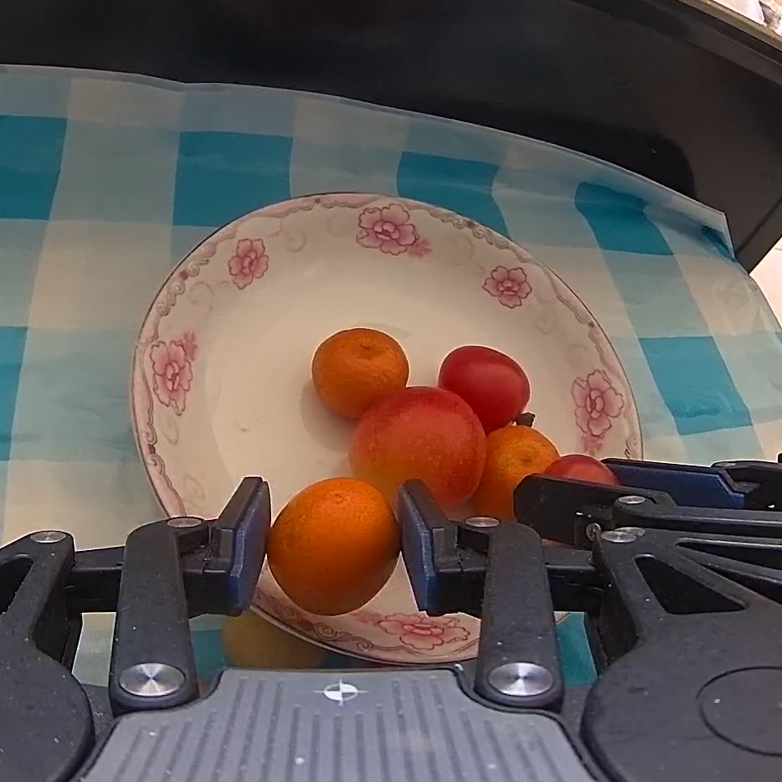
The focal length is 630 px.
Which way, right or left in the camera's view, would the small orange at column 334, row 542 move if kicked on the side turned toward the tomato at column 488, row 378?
left

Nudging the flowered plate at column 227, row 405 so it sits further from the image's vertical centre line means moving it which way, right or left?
left

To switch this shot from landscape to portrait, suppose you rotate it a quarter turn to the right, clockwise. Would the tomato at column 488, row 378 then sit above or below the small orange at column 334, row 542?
below

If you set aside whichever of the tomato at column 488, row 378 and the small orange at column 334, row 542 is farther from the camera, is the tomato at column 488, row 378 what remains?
no

